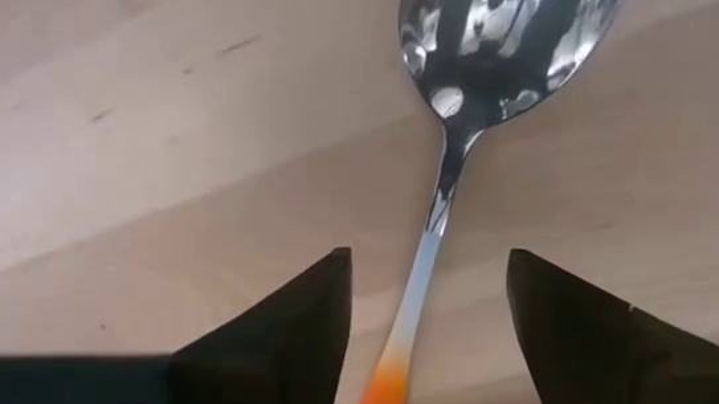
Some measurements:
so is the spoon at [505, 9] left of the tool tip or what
no
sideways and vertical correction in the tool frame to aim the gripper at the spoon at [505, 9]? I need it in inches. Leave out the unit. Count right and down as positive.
(0.6, -2.4)
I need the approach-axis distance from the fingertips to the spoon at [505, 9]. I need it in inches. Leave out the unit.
0.3
